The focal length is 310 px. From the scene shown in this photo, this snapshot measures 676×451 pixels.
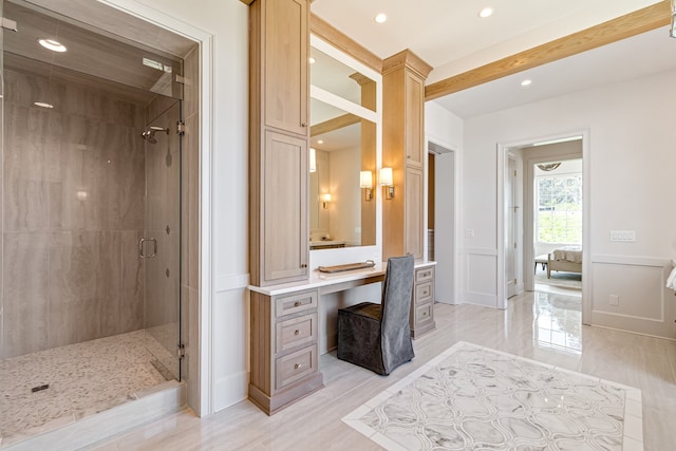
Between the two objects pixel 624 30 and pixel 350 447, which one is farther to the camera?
pixel 624 30

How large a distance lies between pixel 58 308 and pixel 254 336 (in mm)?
2369

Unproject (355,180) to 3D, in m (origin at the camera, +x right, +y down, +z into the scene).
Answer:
(0.20, -0.52, 3.55)

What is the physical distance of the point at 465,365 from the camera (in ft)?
9.30

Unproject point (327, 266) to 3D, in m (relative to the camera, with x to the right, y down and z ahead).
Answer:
(-0.10, 0.41, 3.09)

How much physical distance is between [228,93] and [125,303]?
2810 mm

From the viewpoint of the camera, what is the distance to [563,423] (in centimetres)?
203

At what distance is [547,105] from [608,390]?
3.75m

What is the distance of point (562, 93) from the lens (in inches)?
167

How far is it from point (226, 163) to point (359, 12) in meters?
1.93

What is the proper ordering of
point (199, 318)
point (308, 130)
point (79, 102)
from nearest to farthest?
1. point (199, 318)
2. point (308, 130)
3. point (79, 102)

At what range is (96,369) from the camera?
268 cm

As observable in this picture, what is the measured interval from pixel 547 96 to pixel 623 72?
2.70 feet

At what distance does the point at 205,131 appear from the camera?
2.13m

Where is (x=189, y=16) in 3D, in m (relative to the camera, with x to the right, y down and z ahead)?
(-0.99, -1.39, 2.06)

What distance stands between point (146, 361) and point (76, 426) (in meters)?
1.05

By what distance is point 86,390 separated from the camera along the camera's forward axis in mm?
2318

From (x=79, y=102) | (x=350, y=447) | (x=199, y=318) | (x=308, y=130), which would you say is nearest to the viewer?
(x=350, y=447)

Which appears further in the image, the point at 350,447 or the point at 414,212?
the point at 414,212

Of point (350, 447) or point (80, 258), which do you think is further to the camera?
point (80, 258)

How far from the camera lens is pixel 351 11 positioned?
2838mm

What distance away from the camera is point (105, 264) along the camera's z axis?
343 cm

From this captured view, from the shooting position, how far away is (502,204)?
4820 mm
